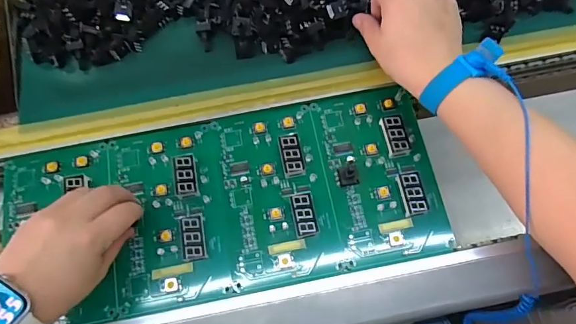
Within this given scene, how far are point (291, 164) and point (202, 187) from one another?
8.7 centimetres

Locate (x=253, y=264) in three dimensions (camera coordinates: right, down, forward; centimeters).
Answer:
(-3.1, 9.1, 36.8)

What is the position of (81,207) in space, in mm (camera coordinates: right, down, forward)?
(-151, 33, 302)

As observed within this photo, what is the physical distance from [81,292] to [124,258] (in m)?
0.070

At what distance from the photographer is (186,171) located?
15.25 inches

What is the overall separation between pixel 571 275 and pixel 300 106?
26.9cm

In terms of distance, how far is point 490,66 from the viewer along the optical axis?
329 mm

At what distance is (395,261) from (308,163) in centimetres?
12.0

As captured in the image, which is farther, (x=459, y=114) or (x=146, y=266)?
(x=146, y=266)

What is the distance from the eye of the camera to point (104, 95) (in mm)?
430

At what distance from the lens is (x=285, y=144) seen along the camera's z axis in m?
0.394

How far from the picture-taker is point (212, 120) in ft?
1.366

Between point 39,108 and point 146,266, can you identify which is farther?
point 39,108

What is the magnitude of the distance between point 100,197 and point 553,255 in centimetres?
35.4

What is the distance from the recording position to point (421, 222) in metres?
0.377

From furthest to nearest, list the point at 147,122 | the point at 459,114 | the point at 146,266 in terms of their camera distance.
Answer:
the point at 147,122 > the point at 146,266 > the point at 459,114

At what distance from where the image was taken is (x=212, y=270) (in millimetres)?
366

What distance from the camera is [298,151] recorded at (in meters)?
0.393

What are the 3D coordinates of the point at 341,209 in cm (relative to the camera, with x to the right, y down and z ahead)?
(5.0, 4.4, 38.3)

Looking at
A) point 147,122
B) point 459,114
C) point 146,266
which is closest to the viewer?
point 459,114

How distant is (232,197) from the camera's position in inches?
15.31

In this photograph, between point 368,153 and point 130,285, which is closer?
point 130,285

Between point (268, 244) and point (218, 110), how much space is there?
14.2cm
